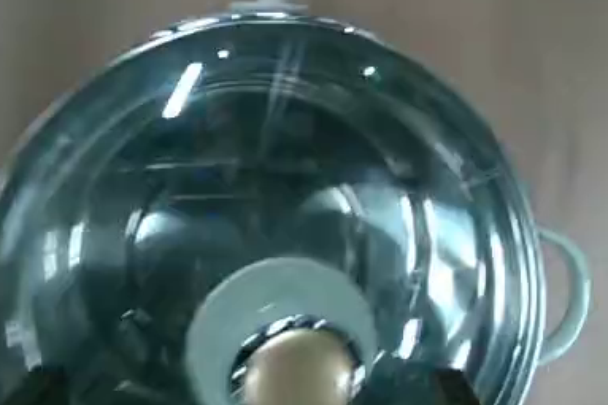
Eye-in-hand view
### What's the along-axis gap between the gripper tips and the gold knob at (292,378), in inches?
1.5 inches

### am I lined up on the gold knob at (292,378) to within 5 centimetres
Yes

